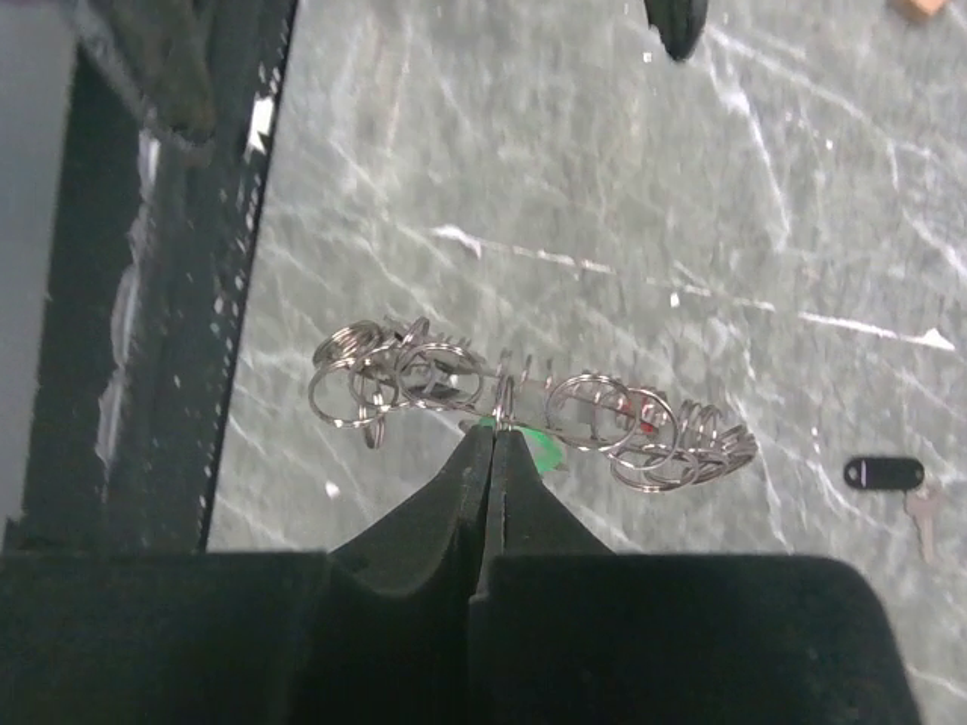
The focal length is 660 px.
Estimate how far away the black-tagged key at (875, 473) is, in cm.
40.4
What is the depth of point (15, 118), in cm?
38.3
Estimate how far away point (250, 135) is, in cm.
38.7
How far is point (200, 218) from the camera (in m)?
0.392
